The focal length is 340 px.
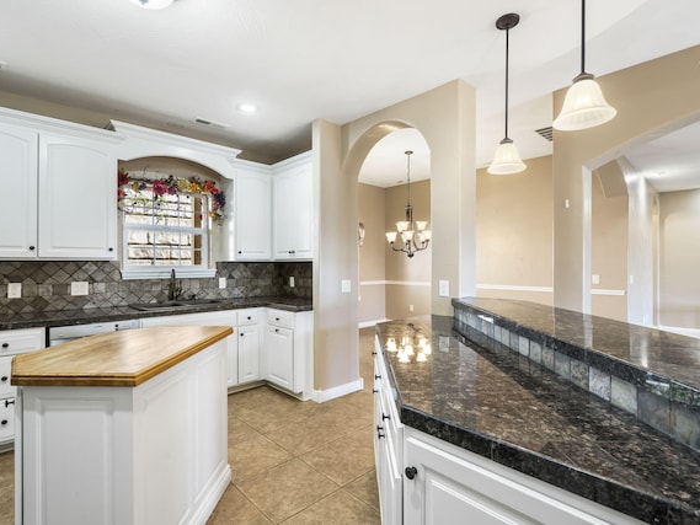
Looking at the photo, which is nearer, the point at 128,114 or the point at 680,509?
the point at 680,509

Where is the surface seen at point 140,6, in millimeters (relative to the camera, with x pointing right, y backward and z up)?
(-1128, -1835, 1379)

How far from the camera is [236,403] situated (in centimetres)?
331

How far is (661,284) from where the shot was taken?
7129 mm

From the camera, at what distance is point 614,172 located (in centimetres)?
471

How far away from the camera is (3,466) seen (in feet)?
7.38

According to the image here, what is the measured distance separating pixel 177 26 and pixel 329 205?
72.2 inches

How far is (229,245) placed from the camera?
3809mm

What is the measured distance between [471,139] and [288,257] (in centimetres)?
219

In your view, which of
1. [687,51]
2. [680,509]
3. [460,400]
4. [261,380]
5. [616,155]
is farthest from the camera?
[261,380]

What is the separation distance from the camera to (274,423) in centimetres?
291

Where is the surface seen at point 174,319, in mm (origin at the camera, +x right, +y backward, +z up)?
(-1583, -3065, -508)

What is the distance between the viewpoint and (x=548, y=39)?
2.20 meters

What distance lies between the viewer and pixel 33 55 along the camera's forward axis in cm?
228

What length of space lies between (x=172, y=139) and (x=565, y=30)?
3254 mm

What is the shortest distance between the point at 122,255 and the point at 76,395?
2.46 meters

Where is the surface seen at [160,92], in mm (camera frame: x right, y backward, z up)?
(-1572, -2825, 1407)

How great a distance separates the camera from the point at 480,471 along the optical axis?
854 millimetres

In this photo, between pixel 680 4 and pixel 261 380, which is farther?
pixel 261 380

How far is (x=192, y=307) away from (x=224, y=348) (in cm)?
130

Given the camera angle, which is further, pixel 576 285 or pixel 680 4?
pixel 576 285

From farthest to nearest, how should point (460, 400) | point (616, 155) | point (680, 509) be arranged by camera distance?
point (616, 155) → point (460, 400) → point (680, 509)

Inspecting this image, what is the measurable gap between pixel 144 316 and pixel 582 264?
3.83 meters
